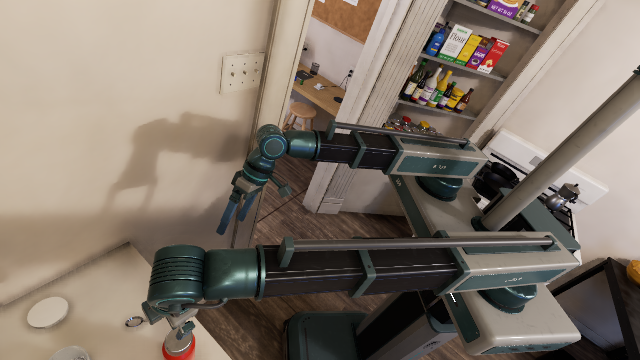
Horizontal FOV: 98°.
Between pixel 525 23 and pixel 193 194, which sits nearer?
pixel 193 194

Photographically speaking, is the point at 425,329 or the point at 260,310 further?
the point at 260,310

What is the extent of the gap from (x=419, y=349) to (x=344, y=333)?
51.0 cm

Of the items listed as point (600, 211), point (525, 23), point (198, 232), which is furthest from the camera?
point (600, 211)

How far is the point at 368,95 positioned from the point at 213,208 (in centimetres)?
116.8

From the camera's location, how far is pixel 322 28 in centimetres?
275.6

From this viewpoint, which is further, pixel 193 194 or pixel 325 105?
pixel 325 105

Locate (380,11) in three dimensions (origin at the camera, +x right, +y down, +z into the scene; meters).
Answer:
(0.332, -0.923, 1.545)

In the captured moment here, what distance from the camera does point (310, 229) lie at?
237.6 cm

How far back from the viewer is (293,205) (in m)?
2.52

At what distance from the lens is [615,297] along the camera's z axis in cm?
183.7

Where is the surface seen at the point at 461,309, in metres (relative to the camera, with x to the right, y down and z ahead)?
(0.322, 0.295, 0.643)

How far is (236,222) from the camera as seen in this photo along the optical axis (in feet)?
4.65

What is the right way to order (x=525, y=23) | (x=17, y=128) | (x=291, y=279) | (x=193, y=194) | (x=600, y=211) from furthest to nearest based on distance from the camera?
1. (x=600, y=211)
2. (x=525, y=23)
3. (x=193, y=194)
4. (x=17, y=128)
5. (x=291, y=279)

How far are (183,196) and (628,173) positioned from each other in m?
2.71

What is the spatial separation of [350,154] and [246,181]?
10.04 inches

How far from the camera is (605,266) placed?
2080 millimetres

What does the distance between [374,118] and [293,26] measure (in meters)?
1.15

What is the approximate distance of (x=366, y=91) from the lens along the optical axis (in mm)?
1775

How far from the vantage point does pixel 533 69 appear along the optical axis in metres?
1.88

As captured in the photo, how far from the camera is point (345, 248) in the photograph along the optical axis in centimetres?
39.4

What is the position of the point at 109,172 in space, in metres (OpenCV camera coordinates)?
(-0.533, -0.019, 0.714)

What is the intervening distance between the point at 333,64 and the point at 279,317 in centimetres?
232.4
